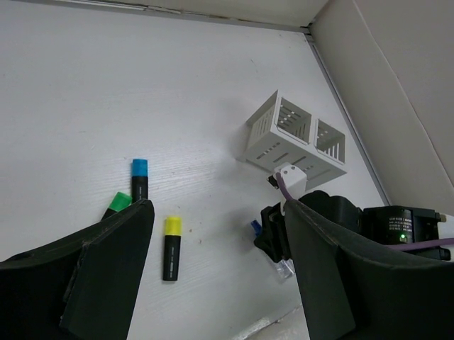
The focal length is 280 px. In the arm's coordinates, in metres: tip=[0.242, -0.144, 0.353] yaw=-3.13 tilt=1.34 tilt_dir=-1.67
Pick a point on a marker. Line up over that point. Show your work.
Marker: at (172, 239)
Going straight down, the gripper lands at: (130, 265)
Error right in the picture ≈ 0.060 m
Error up in the picture ≈ 0.044 m
Picture right, in the arm's axes = (cos(yaw), sin(yaw)) = (cos(-3.13), sin(-3.13)) = (-1.000, -0.012)
Picture up, in the arm's axes = (-sin(yaw), cos(yaw)) = (0.012, -1.000)
Move = error right × picture right + error up × picture up = 0.060 × (-1.000, -0.012) + 0.044 × (0.012, -1.000) = (-0.059, -0.045) m
Target = tip + move = (0.242, -0.144) + (-0.059, -0.045) = (0.183, -0.189) m
Distance to move = √((-0.059)² + (-0.045)²) = 0.074 m
Lined up already (within 0.02 m)? 0.074 ≥ 0.02, so no
